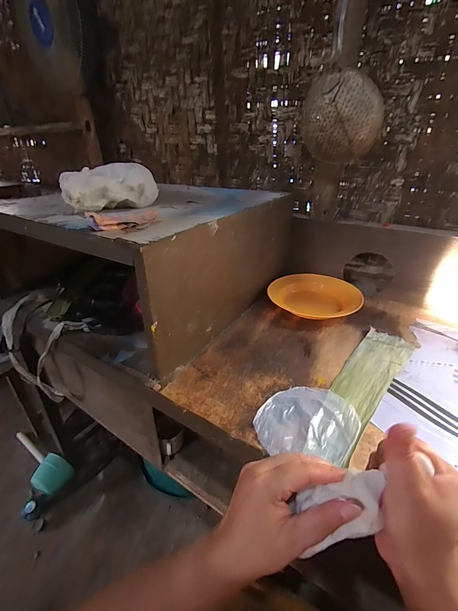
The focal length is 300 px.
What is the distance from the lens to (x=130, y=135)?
48.24 inches

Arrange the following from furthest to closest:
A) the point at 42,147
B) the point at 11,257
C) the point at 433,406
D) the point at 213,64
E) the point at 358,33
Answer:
the point at 42,147 → the point at 213,64 → the point at 11,257 → the point at 358,33 → the point at 433,406

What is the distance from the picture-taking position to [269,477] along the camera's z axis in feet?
0.785

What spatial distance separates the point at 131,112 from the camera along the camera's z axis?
3.813 feet

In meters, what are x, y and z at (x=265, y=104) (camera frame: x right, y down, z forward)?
(0.108, -0.599, 0.893)

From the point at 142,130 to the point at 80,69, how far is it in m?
0.262

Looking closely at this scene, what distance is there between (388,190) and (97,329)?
0.842 m

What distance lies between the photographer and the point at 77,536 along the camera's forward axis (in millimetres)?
972

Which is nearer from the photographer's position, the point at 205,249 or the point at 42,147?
the point at 205,249

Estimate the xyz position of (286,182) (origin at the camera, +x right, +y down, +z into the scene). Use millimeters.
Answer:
(189, -402, 978)

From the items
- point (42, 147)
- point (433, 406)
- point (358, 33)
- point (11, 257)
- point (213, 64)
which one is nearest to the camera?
point (433, 406)

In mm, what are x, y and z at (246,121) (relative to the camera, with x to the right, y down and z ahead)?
(54, -583, 947)

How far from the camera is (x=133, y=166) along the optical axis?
2.080 ft

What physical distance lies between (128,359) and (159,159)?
0.918 meters

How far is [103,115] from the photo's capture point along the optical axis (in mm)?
1190

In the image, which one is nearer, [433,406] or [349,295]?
[433,406]

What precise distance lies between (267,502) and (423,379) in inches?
16.44

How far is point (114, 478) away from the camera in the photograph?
112.6 centimetres

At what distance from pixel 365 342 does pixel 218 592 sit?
0.490 metres

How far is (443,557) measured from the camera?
0.659 feet

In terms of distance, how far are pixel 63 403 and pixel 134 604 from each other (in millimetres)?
1327

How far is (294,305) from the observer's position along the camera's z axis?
2.399 ft

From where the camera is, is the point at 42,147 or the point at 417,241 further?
the point at 42,147
